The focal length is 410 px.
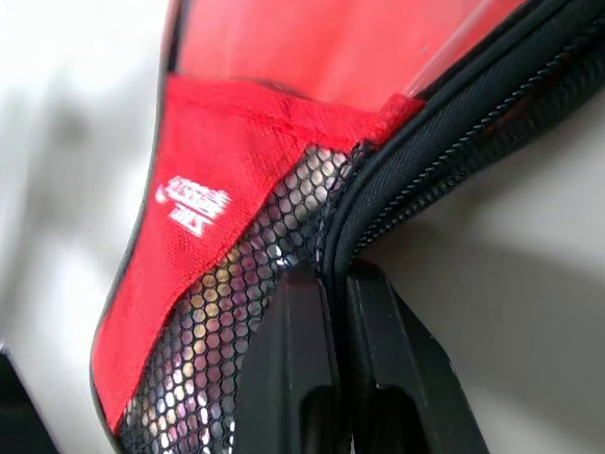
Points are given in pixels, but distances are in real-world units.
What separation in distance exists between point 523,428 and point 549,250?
35 mm

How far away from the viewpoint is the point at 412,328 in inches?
2.69

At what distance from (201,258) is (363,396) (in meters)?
0.066

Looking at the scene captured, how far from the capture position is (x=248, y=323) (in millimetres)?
101

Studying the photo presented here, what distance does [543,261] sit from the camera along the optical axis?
81 millimetres

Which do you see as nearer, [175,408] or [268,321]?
[268,321]

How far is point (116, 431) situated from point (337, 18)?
154 millimetres

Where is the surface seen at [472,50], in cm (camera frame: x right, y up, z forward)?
(2.9, 3.0, 7.2)

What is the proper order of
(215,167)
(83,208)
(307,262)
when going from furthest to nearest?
(83,208)
(215,167)
(307,262)

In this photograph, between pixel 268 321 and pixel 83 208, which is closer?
pixel 268 321

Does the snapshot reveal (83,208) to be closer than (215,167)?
No

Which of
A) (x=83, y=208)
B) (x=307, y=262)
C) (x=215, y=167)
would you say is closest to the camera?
(x=307, y=262)

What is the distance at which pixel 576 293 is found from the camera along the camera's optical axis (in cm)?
7.8

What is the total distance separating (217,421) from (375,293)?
0.056 metres

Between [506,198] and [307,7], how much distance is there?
0.079 meters

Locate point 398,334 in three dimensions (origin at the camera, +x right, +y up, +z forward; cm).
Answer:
(1.5, -1.8, 6.7)

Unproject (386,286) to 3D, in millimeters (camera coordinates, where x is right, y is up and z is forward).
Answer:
(15, -11, 75)

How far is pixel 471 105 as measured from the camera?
0.070 meters

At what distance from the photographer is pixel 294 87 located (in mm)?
126

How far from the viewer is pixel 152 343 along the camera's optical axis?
0.399 ft

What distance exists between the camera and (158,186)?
5.45 inches

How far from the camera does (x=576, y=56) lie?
67 mm
